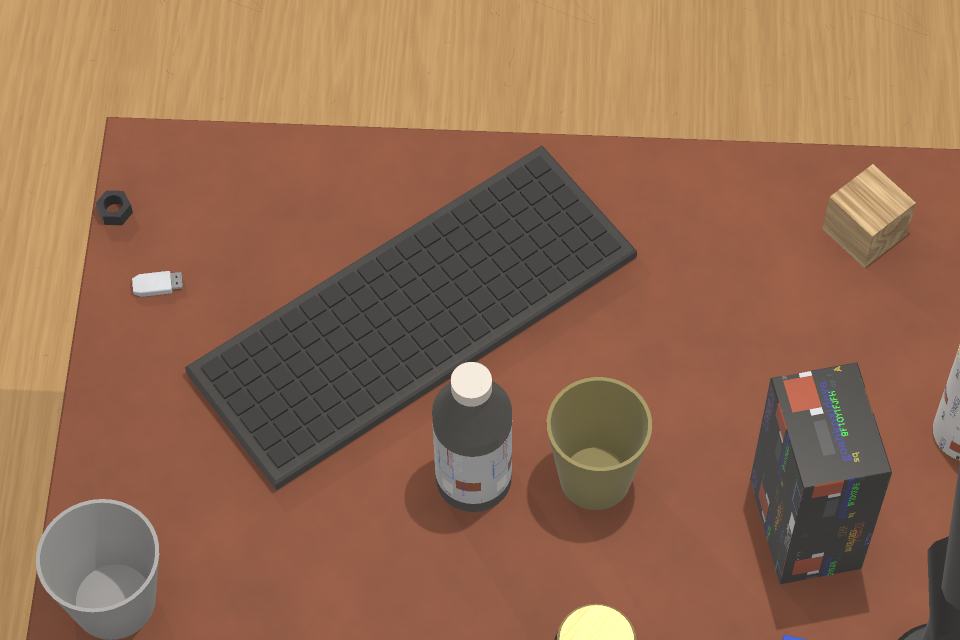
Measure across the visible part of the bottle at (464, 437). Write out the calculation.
Physical size ≈ 5.8 cm
Edges: (433, 437), (511, 437)
Size in the image = 511 - 433 = 78 px
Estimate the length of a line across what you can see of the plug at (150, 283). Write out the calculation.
Physical size ≈ 3.9 cm
Edges: (133, 286), (181, 280)
Size in the image = sqrt((181 - 133)^2 + (286 - 280)^2) = 48 px
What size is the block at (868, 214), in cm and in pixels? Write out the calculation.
Physical size ≈ 6.8 cm
Edges: (840, 245), (896, 185)
Size in the image = sqrt((896 - 840)^2 + (245 - 185)^2) = 82 px
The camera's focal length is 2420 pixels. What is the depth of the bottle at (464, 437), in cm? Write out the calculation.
Depth = focal length * physical size / size in the image = 2420 * 5.8 / 78 = 179.9 cm
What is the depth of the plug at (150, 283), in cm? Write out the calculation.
Depth = focal length * physical size / size in the image = 2420 * 3.9 / 48 = 196.6 cm
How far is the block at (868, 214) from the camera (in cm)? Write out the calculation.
Depth = focal length * physical size / size in the image = 2420 * 6.8 / 82 = 200.7 cm
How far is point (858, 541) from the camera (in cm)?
181.0
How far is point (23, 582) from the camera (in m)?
2.520
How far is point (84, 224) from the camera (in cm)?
273.6
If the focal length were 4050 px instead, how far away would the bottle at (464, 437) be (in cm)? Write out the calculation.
Depth = focal length * physical size / size in the image = 4050 * 5.8 / 78 = 301.2 cm
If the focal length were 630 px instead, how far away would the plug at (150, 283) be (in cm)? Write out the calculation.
Depth = focal length * physical size / size in the image = 630 * 3.9 / 48 = 51.2 cm
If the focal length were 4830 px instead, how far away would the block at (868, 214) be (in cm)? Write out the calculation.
Depth = focal length * physical size / size in the image = 4830 * 6.8 / 82 = 400.5 cm
